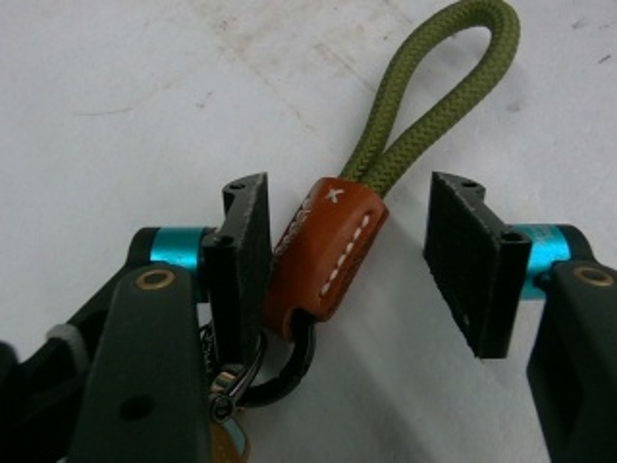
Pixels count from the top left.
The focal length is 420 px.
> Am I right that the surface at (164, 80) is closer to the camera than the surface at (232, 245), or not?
No.
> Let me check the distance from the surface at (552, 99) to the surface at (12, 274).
Straight line: 163 millimetres.
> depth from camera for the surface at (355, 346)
101 millimetres from the camera.
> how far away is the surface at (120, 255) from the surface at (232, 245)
63 millimetres
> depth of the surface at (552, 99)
119 millimetres.
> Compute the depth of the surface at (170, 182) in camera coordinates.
It's roughly 125 millimetres from the lens.
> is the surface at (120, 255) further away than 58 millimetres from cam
Yes.
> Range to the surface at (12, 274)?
Its depth is about 120 millimetres.
